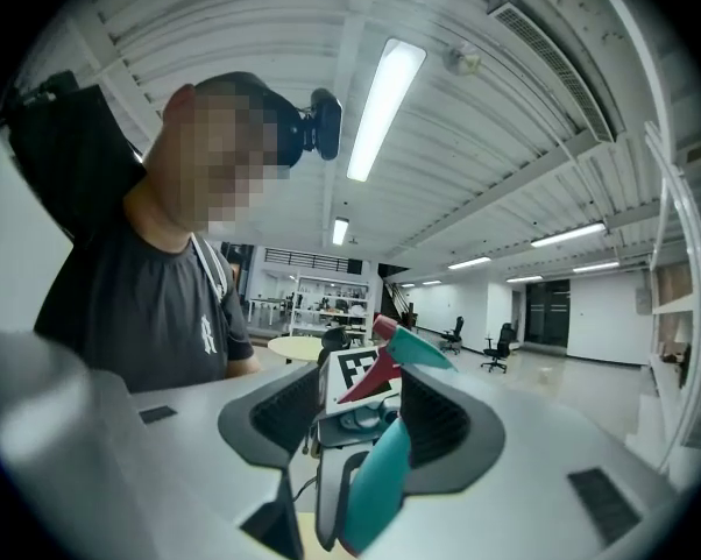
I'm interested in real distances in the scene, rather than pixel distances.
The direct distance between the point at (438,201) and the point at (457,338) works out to 13.5 feet.
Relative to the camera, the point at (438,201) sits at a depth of 7.2 feet.
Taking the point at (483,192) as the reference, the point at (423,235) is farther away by 4.7 feet.
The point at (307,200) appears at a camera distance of 8.6 feet.
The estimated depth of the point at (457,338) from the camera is 14.8 feet.
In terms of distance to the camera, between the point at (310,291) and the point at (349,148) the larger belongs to the point at (310,291).
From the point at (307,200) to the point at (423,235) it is 7.2 feet.
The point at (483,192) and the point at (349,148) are 5.7 feet apart.
